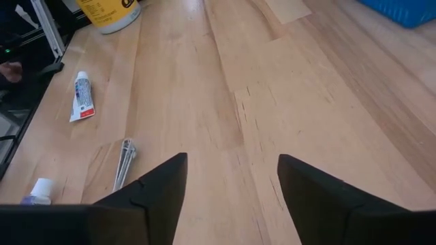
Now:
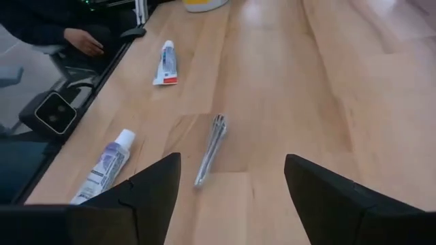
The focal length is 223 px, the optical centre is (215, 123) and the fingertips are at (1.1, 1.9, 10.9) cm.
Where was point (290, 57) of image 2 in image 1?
[194, 62]
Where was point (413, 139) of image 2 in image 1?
[292, 120]
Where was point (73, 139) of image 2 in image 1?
out of view
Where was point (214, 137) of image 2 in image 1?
[123, 163]
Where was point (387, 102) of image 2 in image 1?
[272, 88]
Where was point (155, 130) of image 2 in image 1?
[75, 168]
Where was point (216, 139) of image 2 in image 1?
[126, 164]
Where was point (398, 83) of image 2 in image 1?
[281, 67]
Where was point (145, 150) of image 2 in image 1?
[67, 189]
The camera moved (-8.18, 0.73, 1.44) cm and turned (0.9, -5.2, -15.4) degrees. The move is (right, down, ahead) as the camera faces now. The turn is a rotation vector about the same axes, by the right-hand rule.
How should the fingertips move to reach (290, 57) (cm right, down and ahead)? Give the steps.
In image 1: (194, 62)
Lens distortion: small
Corrected for the turn = (194, 62) rotated by (-0.9, 5.2, 15.4) degrees = (230, 65)
Shift in x = 230 - 290 = -60 px
Pixels from centre = 230 - 215 = 15 px
Depth = (focal length * move right - pixels from centre * move ahead) / shift = (223 * (-8.18) - 15 * 1.44) / (-60) = (-1824.14 - 21.6) / (-60) = -1845.74 / (-60) = 30.8 cm
Right of the camera = (x - centre x) * depth / focal length = (290 - 215) * 30.8 / 223 = 10.4 cm
Down from the camera = (y - centre y) * depth / focal length = (57 - 123) * 30.8 / 223 = -9.1 cm
From the fingertips = (right, down, depth) - fingertips = (10.4, -9.1, 30.8) - (1.1, 1.9, 10.9) = (9.3, -11.0, 19.9) cm
Would closing now pinch that exact spot? no
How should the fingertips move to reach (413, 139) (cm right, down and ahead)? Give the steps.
In image 1: (292, 120)
Lens distortion: small
Corrected for the turn = (292, 120) rotated by (-0.9, 5.2, 15.4) degrees = (313, 148)
Shift in x = 313 - 413 = -100 px
Pixels from centre = 313 - 215 = 98 px
Depth = (focal length * move right - pixels from centre * move ahead) / shift = (223 * (-8.18) - 98 * 1.44) / (-100) = (-1824.14 - 141.12) / (-100) = -1965.26 / (-100) = 19.7 cm
Right of the camera: about 17.8 cm
Down from the camera: about 1.4 cm
From the fingertips = (right, down, depth) - fingertips = (17.8, 1.4, 19.7) - (1.1, 1.9, 10.9) = (16.7, -0.5, 8.8) cm
Would closing now pinch that exact spot? no
